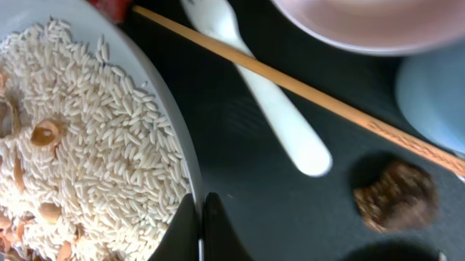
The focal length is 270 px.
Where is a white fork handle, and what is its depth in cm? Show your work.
Location: (305, 148)
Endpoints: (247, 69), (323, 173)
Size in pixels = √((323 - 247)² + (173 - 69)²) = 129 px
True size ≈ 8.5 cm
Depth = focal length × true size / size in pixels = 270 × 8.5 / 129 = 17.8 cm
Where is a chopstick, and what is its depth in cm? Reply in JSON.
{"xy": [402, 139], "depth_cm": 15.0}
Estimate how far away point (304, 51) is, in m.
0.173
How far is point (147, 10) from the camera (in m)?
0.199
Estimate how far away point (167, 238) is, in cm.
6.4
